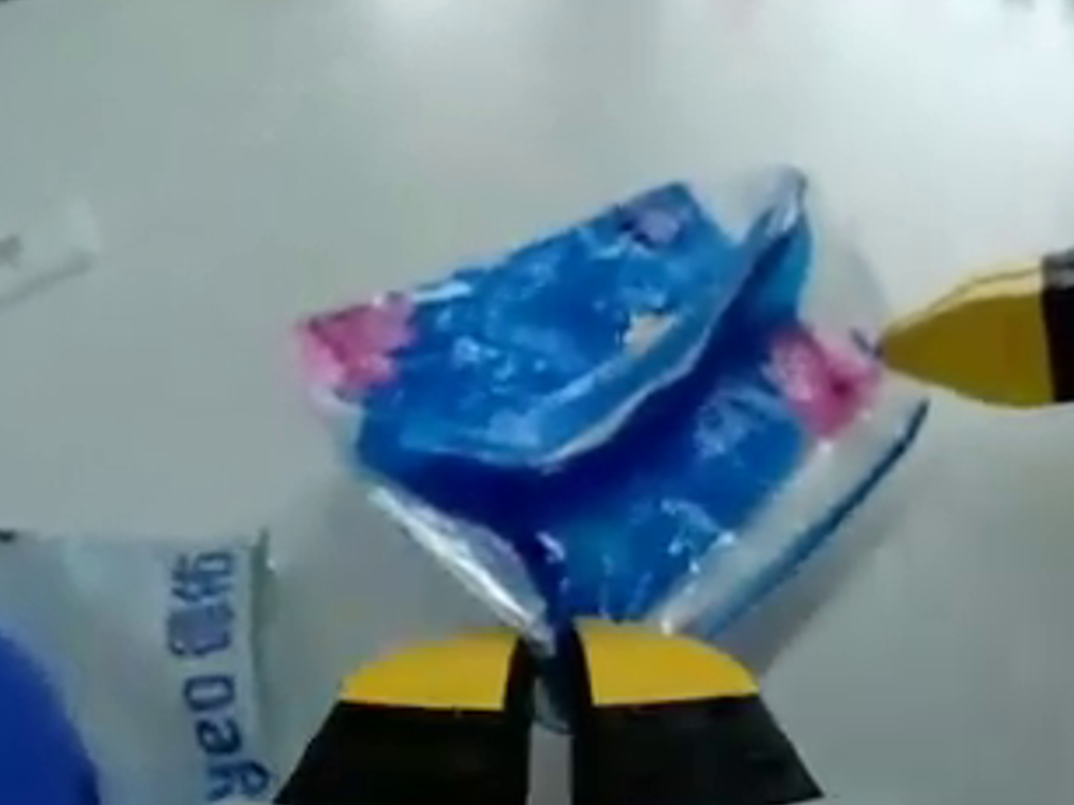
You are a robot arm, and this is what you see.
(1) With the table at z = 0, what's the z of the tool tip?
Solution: 1.7 in
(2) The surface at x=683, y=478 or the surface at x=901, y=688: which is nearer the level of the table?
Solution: the surface at x=901, y=688
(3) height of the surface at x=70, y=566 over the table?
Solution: 0.7 in
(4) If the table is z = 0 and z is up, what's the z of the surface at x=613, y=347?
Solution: 2.1 in
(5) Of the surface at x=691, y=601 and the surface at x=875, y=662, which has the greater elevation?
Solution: the surface at x=691, y=601
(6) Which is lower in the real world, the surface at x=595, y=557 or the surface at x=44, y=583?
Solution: the surface at x=44, y=583
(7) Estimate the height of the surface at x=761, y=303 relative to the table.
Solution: 2.0 in
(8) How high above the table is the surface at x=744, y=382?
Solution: 1.8 in
